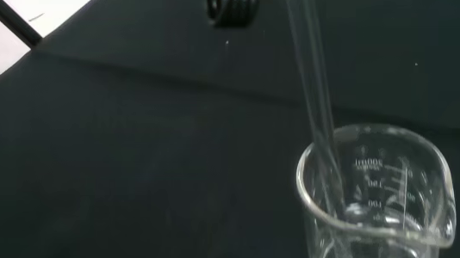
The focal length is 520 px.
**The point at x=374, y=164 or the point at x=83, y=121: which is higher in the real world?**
the point at x=374, y=164

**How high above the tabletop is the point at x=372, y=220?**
3.6 cm

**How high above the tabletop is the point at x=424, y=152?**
9.5 cm

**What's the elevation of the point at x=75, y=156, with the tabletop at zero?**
0.0 cm

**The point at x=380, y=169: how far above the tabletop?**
7.2 cm

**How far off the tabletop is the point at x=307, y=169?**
9.5 cm

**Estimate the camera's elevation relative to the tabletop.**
29.2 cm

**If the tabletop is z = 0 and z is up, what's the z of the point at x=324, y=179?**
7.6 cm

